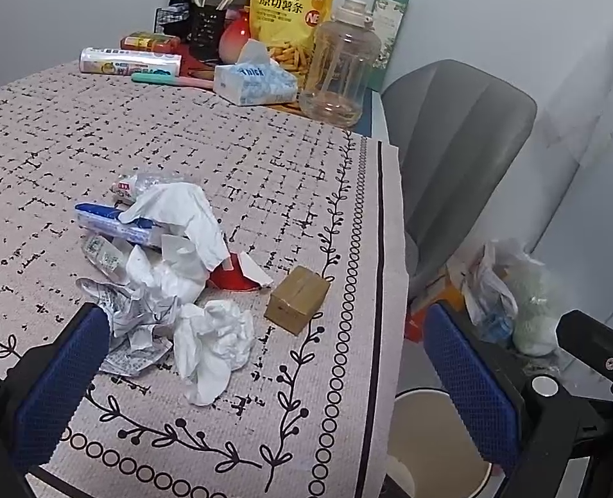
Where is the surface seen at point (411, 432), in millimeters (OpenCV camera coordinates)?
(225, 386, 744)

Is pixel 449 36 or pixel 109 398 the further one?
pixel 449 36

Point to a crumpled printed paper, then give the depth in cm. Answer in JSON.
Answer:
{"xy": [130, 323], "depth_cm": 20.8}

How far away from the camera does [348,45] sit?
1.995 ft

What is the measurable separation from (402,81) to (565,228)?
0.72 m

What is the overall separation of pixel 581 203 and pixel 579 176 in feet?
0.31

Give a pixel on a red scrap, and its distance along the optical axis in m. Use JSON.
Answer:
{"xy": [233, 274], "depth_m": 0.314}

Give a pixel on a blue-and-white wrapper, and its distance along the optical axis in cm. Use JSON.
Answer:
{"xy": [110, 221], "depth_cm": 27.9}

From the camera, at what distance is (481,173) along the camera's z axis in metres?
0.78

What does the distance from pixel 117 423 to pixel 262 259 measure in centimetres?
19.9

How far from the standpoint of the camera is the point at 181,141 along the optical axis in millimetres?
495

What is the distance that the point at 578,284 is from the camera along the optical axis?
38.44 inches

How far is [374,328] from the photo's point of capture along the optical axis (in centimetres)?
33.2

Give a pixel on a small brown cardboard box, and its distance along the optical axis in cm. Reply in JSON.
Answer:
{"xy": [295, 298], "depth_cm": 29.7}

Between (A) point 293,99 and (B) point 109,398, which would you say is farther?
(A) point 293,99

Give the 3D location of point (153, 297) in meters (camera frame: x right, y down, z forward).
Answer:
(-0.107, 0.037, 0.265)

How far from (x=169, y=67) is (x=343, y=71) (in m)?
0.32

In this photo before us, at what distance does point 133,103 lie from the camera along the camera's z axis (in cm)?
55.2

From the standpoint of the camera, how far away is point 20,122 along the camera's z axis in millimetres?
427

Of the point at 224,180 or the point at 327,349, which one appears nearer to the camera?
the point at 327,349

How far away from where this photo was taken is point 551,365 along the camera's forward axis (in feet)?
2.96
